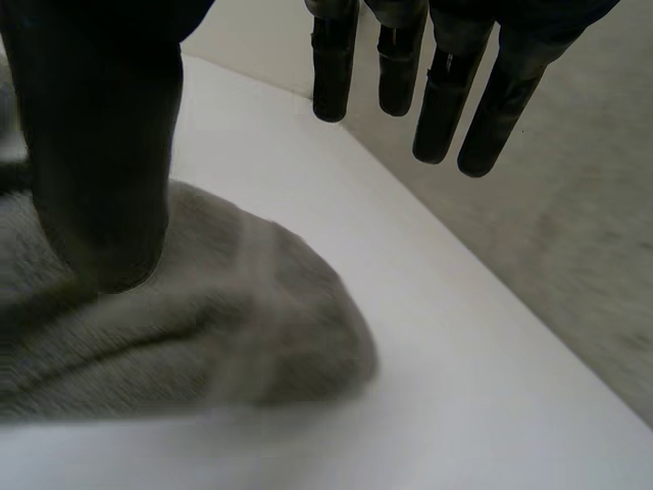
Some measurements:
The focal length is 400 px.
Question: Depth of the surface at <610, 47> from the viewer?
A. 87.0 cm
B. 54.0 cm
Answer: B.

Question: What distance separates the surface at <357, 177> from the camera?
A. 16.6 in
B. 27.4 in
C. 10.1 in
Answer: B.

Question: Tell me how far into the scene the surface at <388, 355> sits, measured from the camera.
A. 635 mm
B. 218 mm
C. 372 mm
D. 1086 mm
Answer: C.

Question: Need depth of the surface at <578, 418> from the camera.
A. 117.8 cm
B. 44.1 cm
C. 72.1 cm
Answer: B.

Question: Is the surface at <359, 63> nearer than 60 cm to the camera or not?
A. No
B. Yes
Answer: A.

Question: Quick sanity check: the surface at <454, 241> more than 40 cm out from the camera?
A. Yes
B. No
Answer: A.

